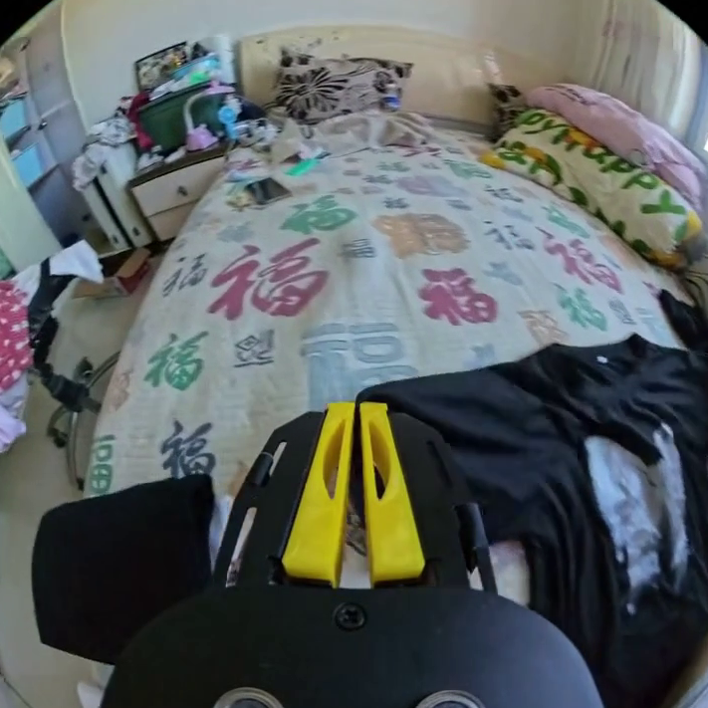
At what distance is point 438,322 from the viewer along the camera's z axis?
0.447 metres

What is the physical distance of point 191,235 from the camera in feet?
2.270

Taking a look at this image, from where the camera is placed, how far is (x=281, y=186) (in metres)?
0.827

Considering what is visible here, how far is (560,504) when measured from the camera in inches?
10.06

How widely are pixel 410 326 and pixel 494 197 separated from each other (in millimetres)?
680

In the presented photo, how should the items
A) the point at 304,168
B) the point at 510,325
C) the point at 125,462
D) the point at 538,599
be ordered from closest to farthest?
1. the point at 538,599
2. the point at 125,462
3. the point at 510,325
4. the point at 304,168

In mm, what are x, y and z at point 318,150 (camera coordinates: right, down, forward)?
(-150, -852, 1017)

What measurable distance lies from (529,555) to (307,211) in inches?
32.80

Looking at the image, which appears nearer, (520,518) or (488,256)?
(520,518)

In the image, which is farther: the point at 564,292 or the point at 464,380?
the point at 564,292

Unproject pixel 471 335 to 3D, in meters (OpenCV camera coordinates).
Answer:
(0.188, -0.034, 0.431)

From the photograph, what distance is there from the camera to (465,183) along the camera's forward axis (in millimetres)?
838

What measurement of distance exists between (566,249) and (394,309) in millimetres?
575

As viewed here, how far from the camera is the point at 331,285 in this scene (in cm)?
50.4

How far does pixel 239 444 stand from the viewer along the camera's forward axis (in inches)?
13.21

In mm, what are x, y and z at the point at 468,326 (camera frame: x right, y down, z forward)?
(187, -50, 443)

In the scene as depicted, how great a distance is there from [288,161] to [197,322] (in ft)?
2.924

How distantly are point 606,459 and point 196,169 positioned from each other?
193.5cm

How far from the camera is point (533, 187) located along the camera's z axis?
35.59 inches

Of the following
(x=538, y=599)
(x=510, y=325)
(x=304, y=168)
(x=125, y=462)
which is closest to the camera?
(x=538, y=599)

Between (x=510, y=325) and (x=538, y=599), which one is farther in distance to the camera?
(x=510, y=325)

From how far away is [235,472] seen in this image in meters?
0.313

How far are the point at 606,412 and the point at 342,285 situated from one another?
500 millimetres
